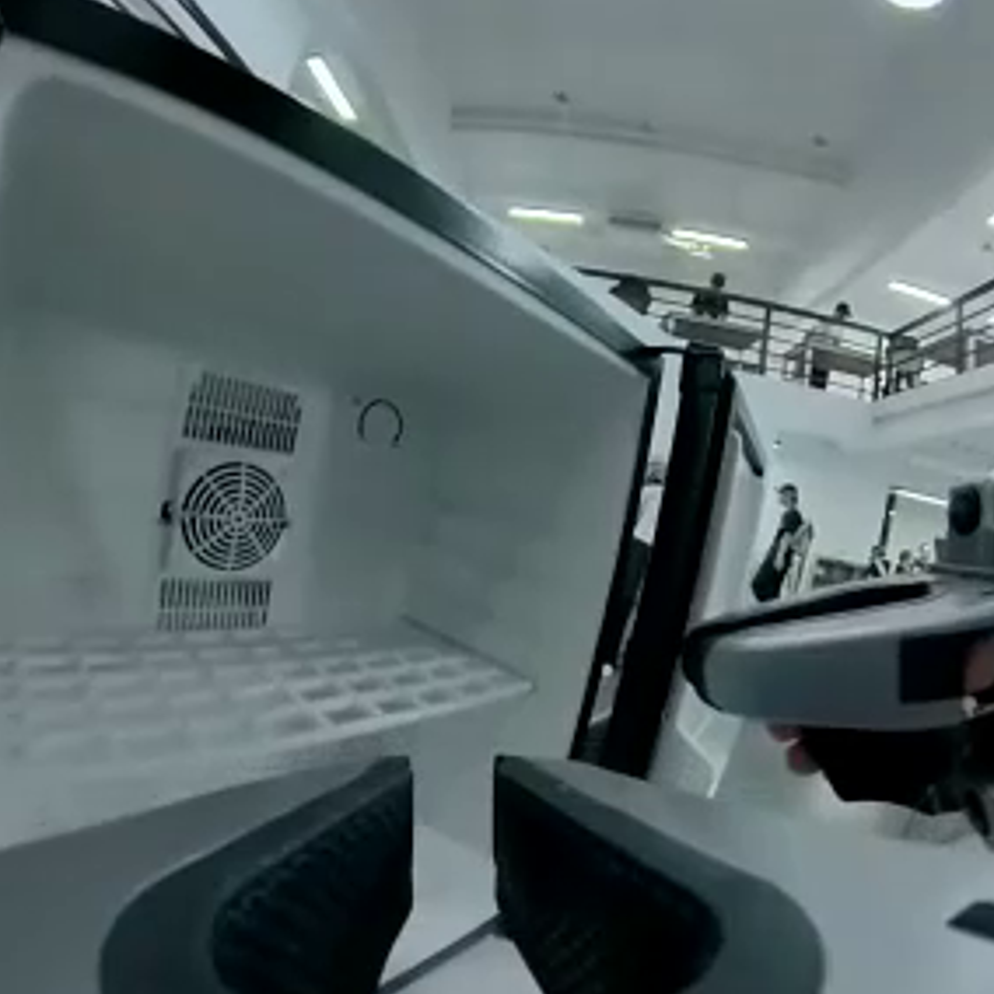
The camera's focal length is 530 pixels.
(1) Test: the round fan width greater than 18 cm? (yes/no)
Solution: No.
(2) Quick one: depth of the round fan? (in cm) Reply in plain English.
Solution: Depth: 36.4 cm.
